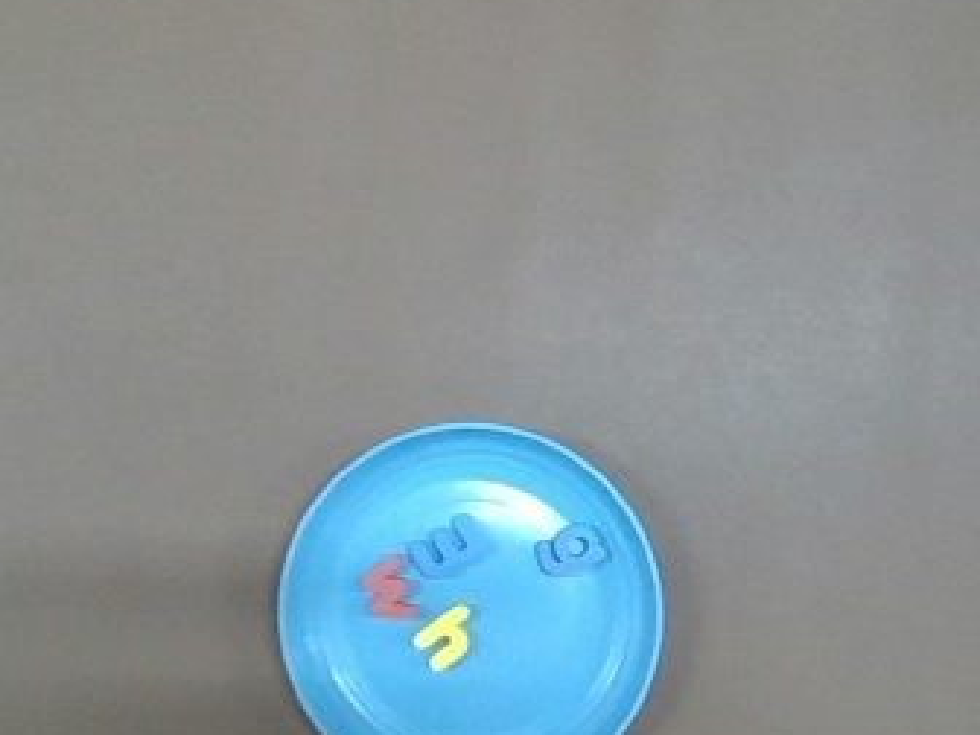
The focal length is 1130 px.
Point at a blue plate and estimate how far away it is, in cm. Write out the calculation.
Location: (471, 584)
Endpoints: (278, 613), (663, 613)
Size in pixels = 663 - 278 = 385 px
Real size ~ 19.8 cm
Distance = focal length * real size / size in pixels = 1130 * 19.8 / 385 = 58.1 cm
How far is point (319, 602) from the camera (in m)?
0.590
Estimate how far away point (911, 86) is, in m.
0.590
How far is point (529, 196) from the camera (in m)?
0.597
